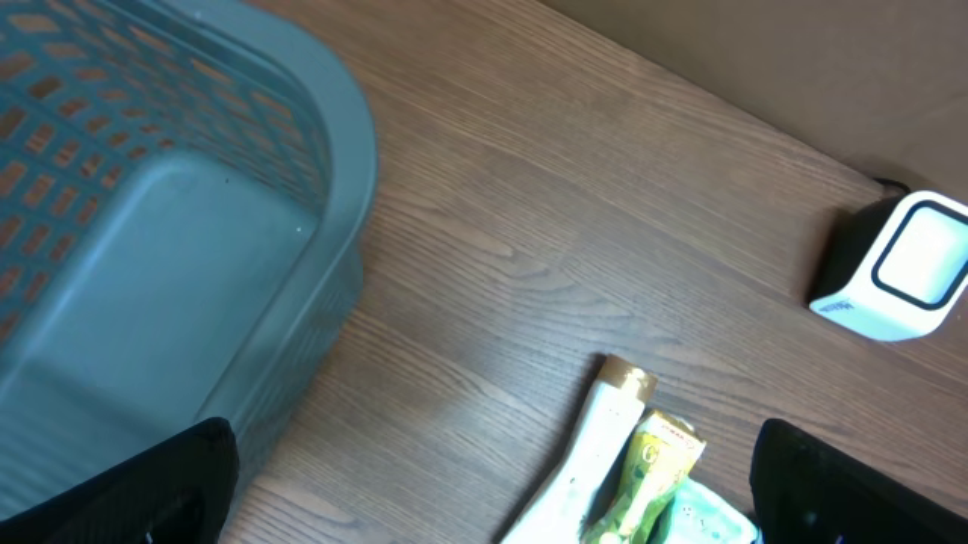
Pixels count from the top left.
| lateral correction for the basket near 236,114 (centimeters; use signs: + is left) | 14.6 |
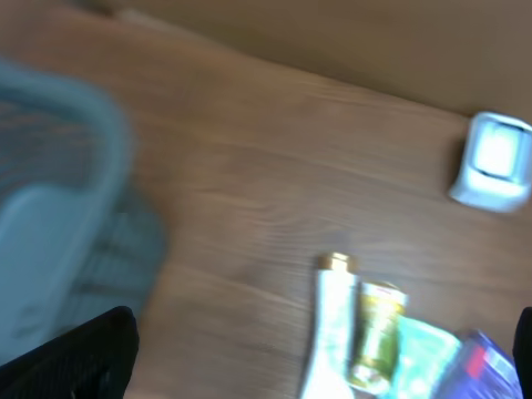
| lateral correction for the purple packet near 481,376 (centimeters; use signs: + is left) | -20.4 |
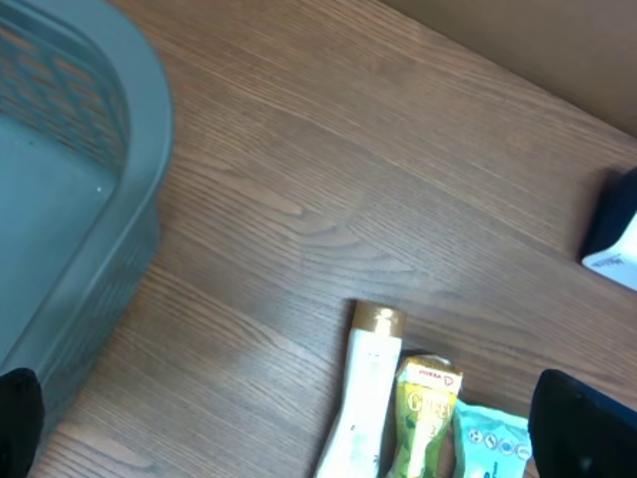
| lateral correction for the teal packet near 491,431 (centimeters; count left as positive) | -20.4 |
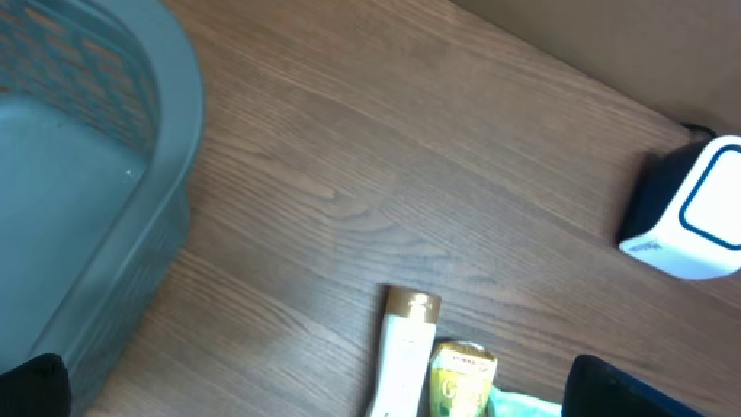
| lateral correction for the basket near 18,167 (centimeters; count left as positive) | 26.8 |
